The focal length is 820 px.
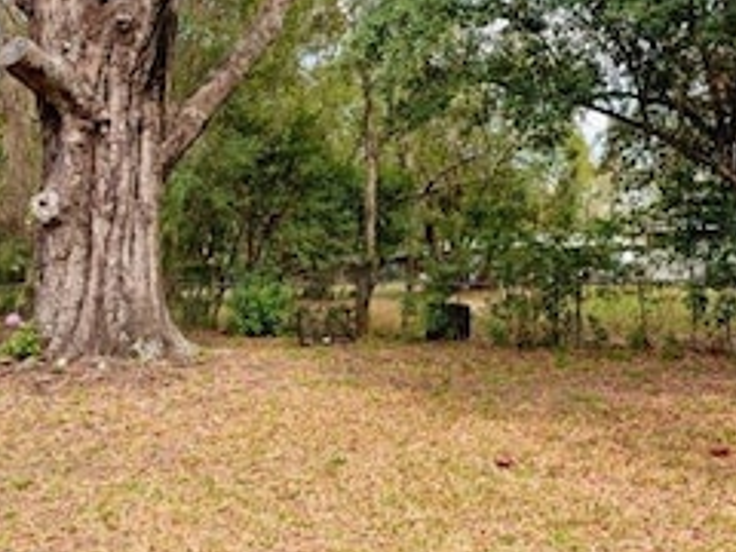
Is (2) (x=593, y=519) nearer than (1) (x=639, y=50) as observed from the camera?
Yes

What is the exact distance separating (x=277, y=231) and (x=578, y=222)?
16.7ft

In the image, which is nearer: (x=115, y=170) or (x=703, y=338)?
(x=115, y=170)

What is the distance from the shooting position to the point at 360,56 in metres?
8.22

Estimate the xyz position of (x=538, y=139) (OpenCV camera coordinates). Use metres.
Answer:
(1.77, -1.44, 8.62)

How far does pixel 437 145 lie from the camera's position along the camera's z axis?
43.2ft

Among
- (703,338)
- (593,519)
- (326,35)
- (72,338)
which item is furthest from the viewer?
(326,35)

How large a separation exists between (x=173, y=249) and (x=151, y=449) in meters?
8.00

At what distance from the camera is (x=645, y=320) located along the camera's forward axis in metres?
9.83

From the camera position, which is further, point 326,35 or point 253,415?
point 326,35

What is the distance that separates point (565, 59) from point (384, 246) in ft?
17.1

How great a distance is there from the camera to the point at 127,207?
7520 mm

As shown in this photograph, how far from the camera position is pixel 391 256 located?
12.4 meters

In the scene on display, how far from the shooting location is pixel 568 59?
8123 mm

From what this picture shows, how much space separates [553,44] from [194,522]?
590cm

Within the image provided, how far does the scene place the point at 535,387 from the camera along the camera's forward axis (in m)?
7.40

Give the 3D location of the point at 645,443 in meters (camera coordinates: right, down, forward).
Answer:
(1.84, 1.10, 5.54)

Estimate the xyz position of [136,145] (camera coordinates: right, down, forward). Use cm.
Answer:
(-217, -122, 757)

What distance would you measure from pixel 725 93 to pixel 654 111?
0.69 m

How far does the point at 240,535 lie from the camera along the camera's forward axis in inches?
160

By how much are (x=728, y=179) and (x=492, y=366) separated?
3.11 metres

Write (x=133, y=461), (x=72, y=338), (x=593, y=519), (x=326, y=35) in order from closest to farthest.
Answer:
(x=593, y=519)
(x=133, y=461)
(x=72, y=338)
(x=326, y=35)

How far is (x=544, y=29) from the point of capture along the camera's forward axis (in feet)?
26.2
